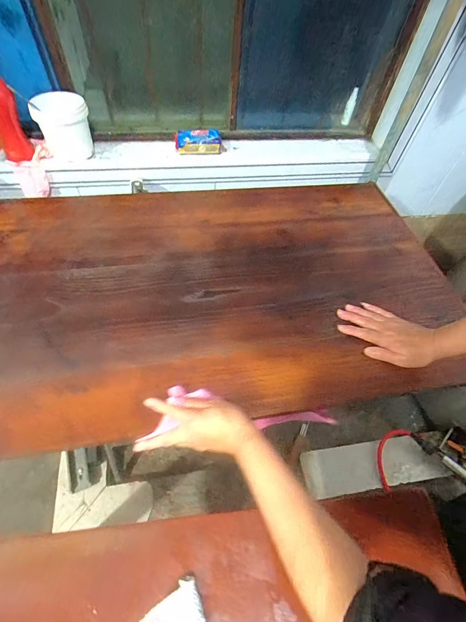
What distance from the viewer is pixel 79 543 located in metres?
0.407

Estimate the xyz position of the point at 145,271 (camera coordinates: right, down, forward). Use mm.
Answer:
(-175, -80, 624)

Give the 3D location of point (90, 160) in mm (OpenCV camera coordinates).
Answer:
(-402, -423, 876)

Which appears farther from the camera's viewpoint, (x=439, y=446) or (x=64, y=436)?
(x=439, y=446)

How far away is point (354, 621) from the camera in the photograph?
23.5cm

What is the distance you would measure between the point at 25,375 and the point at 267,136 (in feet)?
2.985

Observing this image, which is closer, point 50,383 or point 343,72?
point 50,383

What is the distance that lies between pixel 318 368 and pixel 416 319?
24.0 centimetres

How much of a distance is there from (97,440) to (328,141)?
1048mm

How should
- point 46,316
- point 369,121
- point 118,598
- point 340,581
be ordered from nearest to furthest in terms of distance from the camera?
point 340,581 < point 118,598 < point 46,316 < point 369,121

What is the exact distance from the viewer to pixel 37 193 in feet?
2.858

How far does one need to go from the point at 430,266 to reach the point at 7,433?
0.828 m

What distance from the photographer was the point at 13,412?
0.454m

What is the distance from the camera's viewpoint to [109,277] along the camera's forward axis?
606 mm

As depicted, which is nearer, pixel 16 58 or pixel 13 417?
pixel 13 417

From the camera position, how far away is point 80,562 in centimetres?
39.8

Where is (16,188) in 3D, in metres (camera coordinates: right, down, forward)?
(-0.593, -0.336, 0.852)

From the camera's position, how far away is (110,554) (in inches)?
15.91

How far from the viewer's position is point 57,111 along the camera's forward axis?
77.6 cm

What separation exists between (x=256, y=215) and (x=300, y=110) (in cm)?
59.5

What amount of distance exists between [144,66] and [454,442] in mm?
1685

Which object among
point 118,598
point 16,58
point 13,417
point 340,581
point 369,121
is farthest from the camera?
point 369,121

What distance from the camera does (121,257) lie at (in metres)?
0.638
